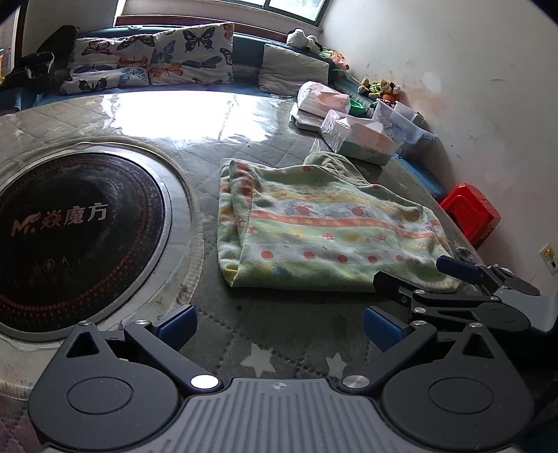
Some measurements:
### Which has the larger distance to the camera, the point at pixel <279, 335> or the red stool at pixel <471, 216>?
the red stool

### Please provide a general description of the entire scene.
A folded cloth lies on a glossy table beside a large black circular panel, with two pink and white packages behind it. Black gripper parts extend into the foreground. Cushioned seating, soft toys and a red plastic object are visible beyond the table.

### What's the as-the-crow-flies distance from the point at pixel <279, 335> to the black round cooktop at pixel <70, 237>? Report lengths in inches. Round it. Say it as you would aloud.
eight inches

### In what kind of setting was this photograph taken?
The photograph was taken indoors, in what appears to be a home living area.

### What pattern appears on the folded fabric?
Pale green with orange-pink stripes

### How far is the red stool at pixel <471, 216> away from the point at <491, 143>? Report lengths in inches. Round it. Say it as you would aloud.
twenty-three inches

